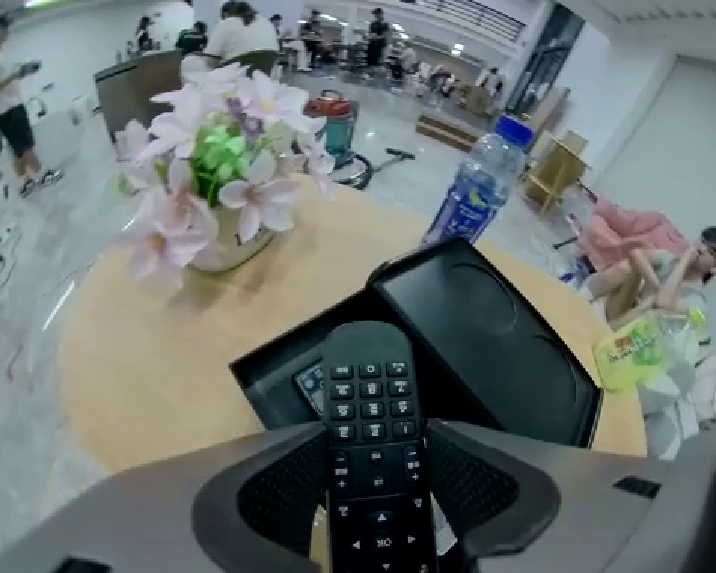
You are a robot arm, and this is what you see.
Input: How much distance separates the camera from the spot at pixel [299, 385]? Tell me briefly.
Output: It's about 16.5 centimeters away.
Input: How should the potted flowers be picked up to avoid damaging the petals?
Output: Hold them by the pot
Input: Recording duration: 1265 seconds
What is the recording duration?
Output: 1265 seconds
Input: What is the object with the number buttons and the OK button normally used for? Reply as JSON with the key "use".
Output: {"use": "controlling a device such as a TV from a distance"}
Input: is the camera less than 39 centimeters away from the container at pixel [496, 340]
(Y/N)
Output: Y
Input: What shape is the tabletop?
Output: Round
